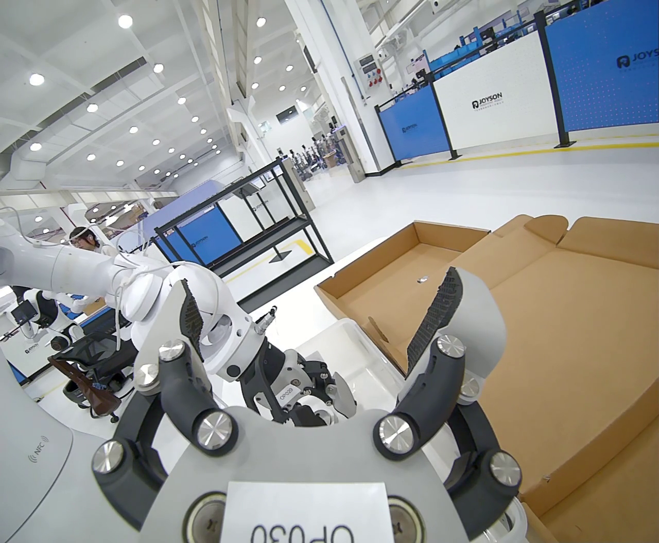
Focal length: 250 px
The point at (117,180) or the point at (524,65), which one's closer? The point at (524,65) sits closer.
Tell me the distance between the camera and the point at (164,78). 12.6 ft, roughly.
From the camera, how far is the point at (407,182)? Maybe 11.7 ft.
